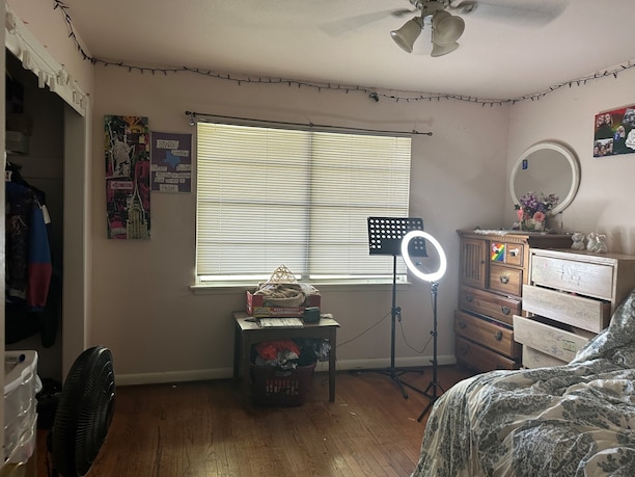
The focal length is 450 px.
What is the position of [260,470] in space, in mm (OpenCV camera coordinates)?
(-292, 1195, 2330)

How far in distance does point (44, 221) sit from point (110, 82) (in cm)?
117

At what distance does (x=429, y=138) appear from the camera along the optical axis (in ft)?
12.7

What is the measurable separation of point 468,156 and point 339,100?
1261 mm

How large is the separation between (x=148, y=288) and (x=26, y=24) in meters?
1.99

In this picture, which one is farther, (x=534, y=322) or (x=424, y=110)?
(x=424, y=110)

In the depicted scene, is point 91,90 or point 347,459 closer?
point 347,459

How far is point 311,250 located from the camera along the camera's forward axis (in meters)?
3.68

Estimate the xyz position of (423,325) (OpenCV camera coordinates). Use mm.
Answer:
(927, 760, 3935)

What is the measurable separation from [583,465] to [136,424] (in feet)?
7.89

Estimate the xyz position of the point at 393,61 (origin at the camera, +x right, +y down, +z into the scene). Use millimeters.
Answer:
(519, -1202, 3062)

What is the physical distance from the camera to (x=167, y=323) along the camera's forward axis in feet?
11.1

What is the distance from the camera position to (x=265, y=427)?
2.77 m

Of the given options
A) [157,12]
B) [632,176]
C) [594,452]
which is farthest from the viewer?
[632,176]

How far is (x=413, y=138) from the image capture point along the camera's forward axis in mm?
3827

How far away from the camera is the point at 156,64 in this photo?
3.23 metres

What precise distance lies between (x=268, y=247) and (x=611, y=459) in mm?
2628

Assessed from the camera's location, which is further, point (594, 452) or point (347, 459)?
point (347, 459)

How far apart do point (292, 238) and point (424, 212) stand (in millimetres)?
1180

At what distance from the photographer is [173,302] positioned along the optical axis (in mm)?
3389

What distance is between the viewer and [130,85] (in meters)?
3.22

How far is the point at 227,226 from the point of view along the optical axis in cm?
348

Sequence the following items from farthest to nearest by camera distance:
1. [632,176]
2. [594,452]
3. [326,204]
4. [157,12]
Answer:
[326,204] → [632,176] → [157,12] → [594,452]
